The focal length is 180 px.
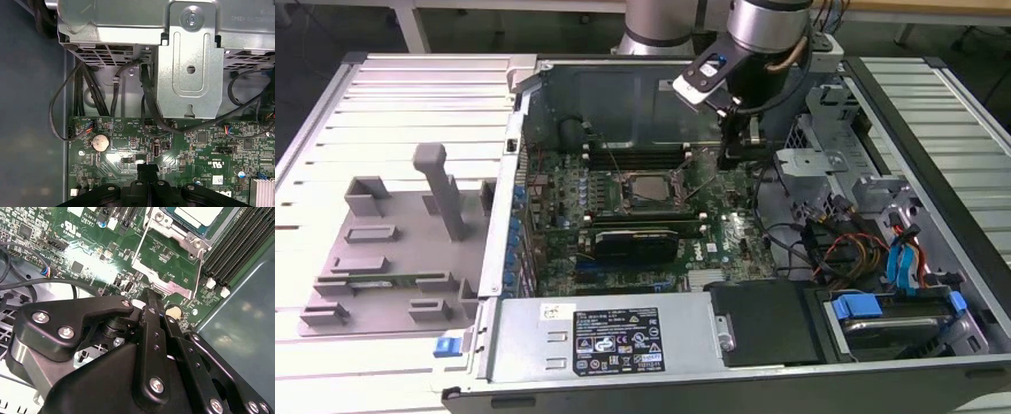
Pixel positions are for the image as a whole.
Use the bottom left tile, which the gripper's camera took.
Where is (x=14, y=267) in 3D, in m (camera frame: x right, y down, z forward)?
(-0.145, -0.051, 0.207)

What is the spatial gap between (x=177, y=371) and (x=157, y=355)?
1.7 centimetres

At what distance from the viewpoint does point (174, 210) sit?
6.36 inches

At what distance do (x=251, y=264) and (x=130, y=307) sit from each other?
15.9cm

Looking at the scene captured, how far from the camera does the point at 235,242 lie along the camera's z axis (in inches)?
7.01

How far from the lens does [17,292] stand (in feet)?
0.739

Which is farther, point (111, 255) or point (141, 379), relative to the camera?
point (111, 255)

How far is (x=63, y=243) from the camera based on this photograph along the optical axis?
18.1 centimetres

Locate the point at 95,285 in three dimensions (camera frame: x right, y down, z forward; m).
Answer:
(-0.049, -0.029, 0.204)

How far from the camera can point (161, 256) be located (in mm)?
188

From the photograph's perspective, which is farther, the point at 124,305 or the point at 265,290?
the point at 265,290

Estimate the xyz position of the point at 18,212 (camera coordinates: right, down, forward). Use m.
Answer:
(-0.114, -0.094, 0.167)

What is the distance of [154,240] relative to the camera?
0.180m

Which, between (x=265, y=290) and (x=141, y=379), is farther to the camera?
(x=265, y=290)

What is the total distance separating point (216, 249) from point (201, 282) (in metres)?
0.037

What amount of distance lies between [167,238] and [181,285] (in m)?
0.055

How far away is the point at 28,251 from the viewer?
7.30 inches

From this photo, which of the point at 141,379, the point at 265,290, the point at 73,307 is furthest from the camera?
the point at 265,290

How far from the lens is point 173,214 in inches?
6.44

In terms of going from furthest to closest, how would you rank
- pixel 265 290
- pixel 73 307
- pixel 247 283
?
1. pixel 247 283
2. pixel 265 290
3. pixel 73 307

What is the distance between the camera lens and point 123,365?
2.87 inches

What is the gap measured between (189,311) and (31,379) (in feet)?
0.619

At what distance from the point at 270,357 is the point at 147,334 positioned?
12.1 cm
